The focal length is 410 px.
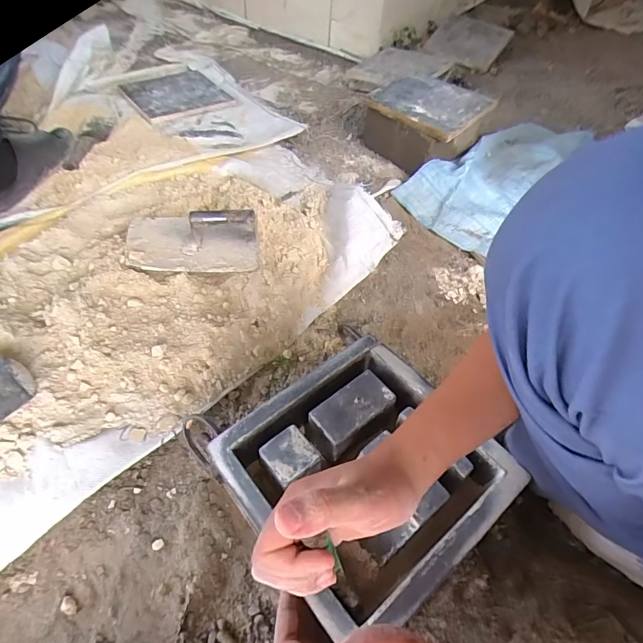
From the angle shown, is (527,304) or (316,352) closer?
(527,304)

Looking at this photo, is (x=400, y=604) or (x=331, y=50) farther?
(x=331, y=50)

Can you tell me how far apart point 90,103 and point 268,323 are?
0.816 meters

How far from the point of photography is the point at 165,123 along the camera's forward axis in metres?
1.007

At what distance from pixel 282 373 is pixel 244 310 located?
125 millimetres

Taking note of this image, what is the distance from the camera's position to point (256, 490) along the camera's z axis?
0.410 m

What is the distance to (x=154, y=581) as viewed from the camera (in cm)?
45.7

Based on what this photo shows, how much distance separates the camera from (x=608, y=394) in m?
0.173

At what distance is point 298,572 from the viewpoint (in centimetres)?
26.6

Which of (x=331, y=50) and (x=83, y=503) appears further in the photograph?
(x=331, y=50)

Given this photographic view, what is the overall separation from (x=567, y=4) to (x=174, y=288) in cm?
255.9

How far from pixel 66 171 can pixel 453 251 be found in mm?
806

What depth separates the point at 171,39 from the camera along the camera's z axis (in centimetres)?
126.8

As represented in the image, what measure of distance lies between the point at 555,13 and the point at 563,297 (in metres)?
2.604

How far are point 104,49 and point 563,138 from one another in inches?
48.02

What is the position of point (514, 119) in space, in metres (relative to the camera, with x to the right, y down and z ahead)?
(0.588, -0.616, 1.250)

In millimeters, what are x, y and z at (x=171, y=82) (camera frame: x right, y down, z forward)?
(-406, -647, 1108)

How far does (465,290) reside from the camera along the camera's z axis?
0.762 meters

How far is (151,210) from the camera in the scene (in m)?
0.790

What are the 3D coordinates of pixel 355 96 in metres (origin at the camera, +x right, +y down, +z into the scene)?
(0.105, -0.687, 1.252)

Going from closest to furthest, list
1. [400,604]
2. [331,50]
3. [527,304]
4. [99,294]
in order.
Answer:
[527,304] < [400,604] < [99,294] < [331,50]

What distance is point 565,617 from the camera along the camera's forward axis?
44.2cm

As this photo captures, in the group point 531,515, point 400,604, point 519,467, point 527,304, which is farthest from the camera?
point 531,515
